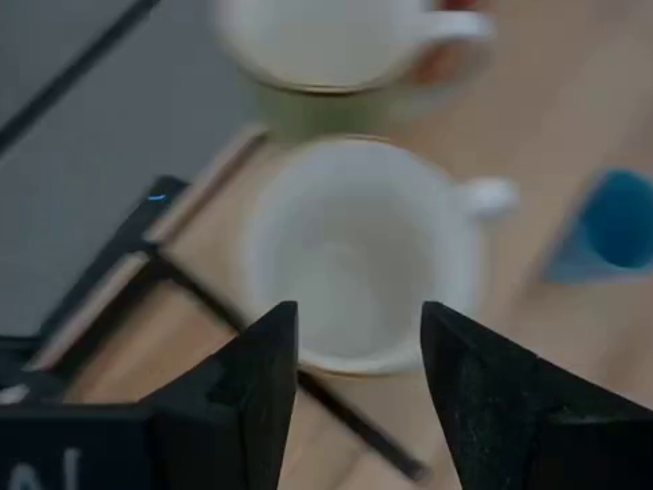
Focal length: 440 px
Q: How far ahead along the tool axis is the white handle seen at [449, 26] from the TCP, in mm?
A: 136 mm
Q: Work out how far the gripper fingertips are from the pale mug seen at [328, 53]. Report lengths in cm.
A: 13.0 cm
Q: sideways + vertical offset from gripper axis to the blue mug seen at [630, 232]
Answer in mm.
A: 255 mm to the right, then 61 mm down
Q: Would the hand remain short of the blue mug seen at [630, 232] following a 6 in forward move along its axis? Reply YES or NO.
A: YES
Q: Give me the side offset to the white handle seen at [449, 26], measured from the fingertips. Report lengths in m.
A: 0.048 m to the right
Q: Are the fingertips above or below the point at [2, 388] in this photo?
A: above
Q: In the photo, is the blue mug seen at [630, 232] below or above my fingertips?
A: above
